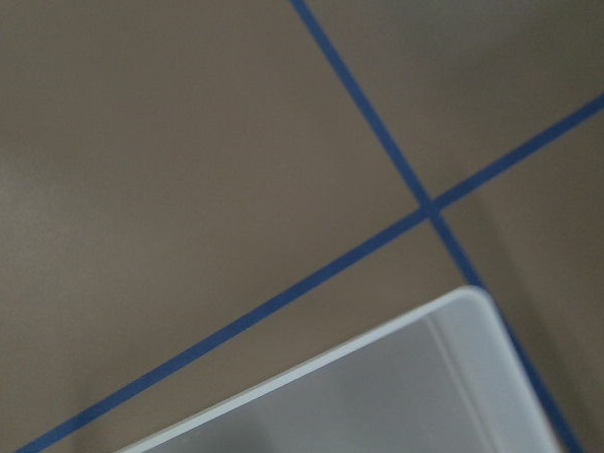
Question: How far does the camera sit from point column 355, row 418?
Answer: Roughly 34.3 cm

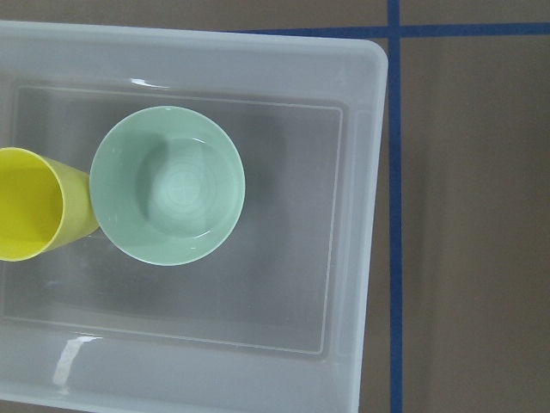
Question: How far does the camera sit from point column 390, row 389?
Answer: Roughly 33.3 cm

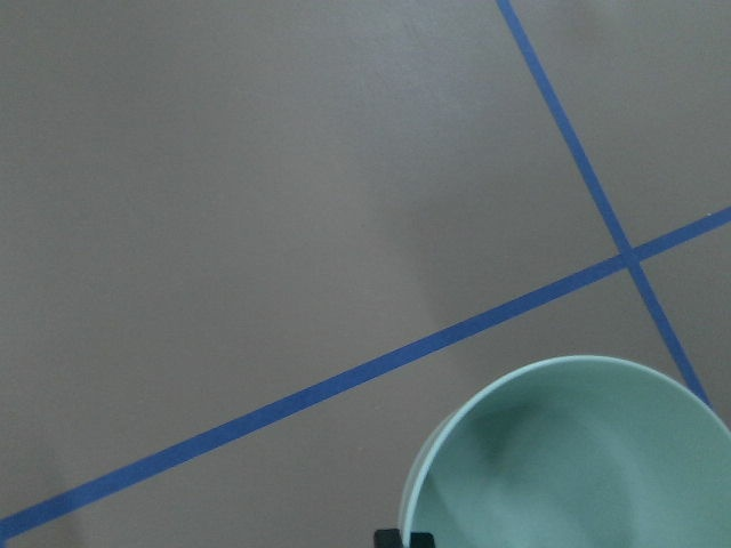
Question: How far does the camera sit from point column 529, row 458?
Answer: Roughly 22.9 cm

